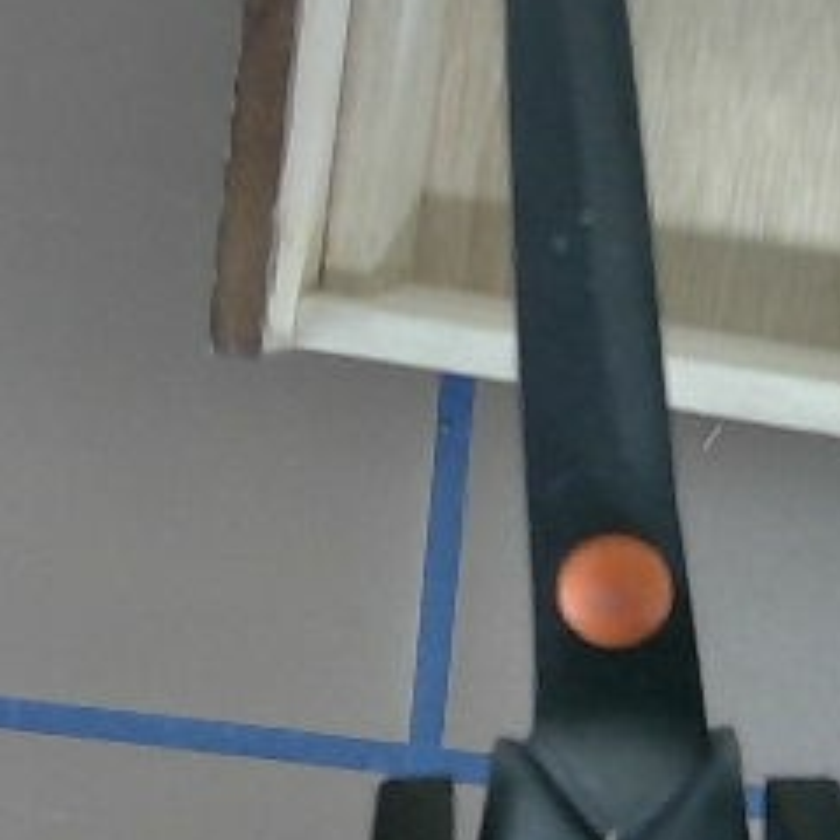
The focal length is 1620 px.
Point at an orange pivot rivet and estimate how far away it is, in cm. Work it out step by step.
Location: (617, 582)
Edge pixels: (616, 533), (616, 649)
Size in pixels = 649 - 533 = 116 px
Actual size ≈ 1.0 cm
Distance = focal length * actual size / size in pixels = 1620 * 1.0 / 116 = 14.0 cm
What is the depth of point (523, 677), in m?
0.462
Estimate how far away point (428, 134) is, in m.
0.324
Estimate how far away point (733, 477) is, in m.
0.450
